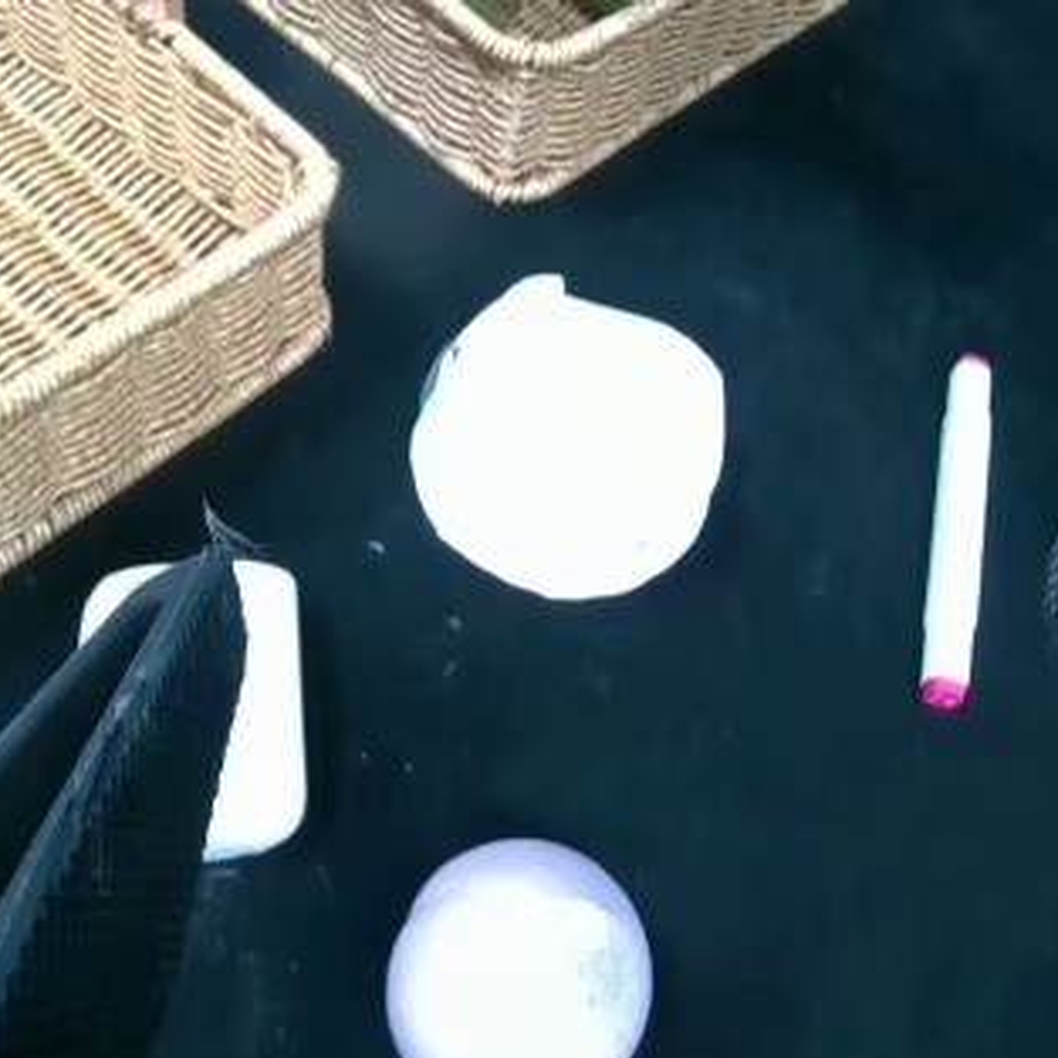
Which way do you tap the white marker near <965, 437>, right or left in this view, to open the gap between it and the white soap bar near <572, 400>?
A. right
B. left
A
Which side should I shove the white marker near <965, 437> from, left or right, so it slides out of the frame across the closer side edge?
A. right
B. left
B
